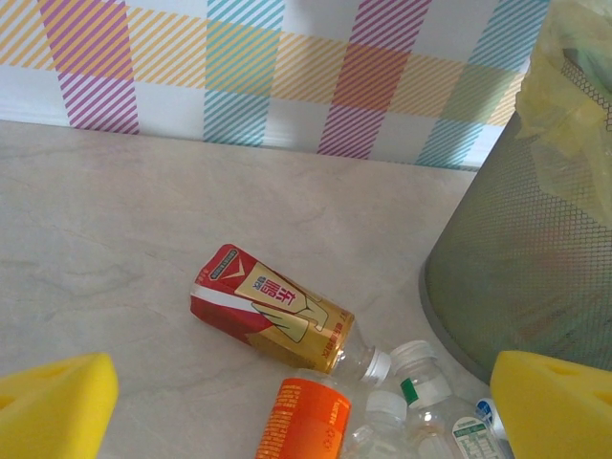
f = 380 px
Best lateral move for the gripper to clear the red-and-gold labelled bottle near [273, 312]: right.
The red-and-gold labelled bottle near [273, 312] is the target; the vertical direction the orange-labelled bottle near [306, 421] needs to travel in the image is up.
